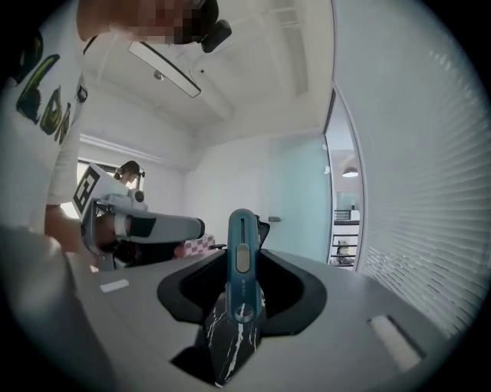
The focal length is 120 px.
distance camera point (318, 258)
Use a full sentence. From the viewpoint of this photo, point (318, 258) is 1.48 meters away.
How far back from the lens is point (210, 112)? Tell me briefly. The camera's distance to point (210, 112) comes out to 2.50 meters.
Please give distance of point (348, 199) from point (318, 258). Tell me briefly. Going straight from point (348, 199) to point (318, 258) covers 1.40 meters.
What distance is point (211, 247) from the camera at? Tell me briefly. The camera depth at point (211, 247) is 1.53 meters.
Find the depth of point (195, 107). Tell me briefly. Along the camera's viewing axis, point (195, 107) is 2.27 meters out.
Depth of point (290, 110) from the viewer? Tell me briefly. Along the camera's viewing axis, point (290, 110) is 1.95 meters out.
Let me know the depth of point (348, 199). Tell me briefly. The z-distance from the camera to point (348, 199) is 1.93 meters.
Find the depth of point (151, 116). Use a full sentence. In this image, the depth of point (151, 116) is roughly 1.93 meters.
